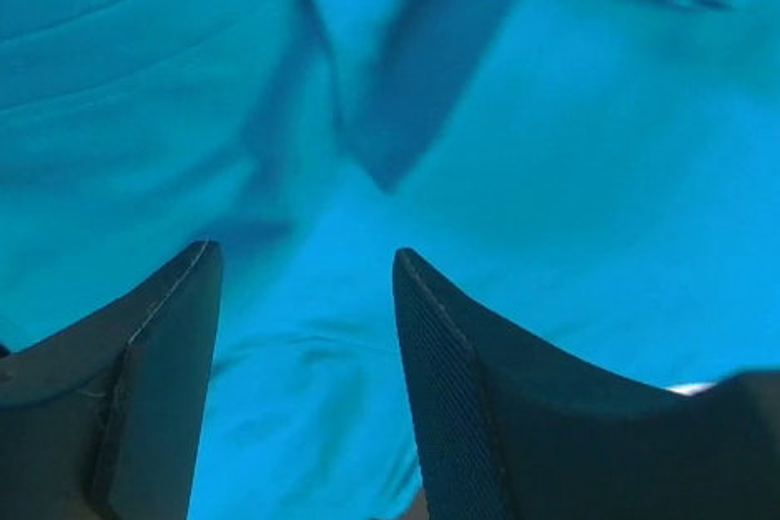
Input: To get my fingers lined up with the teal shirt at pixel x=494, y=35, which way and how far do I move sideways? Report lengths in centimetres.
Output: right: 4.1
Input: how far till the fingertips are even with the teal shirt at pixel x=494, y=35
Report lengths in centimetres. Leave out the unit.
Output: 3.1
